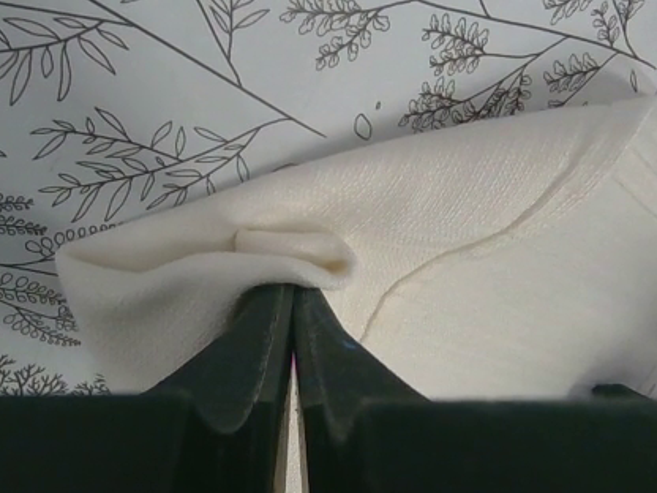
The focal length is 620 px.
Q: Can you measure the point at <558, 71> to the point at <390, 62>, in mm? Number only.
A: 50
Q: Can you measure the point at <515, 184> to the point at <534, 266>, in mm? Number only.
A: 42
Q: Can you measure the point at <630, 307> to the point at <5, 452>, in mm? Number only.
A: 252
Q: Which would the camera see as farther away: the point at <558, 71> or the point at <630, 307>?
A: point at <630, 307>
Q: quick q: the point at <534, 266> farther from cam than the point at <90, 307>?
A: yes
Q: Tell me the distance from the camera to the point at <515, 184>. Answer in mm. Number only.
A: 172
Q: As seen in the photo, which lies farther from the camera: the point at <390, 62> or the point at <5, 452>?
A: point at <390, 62>
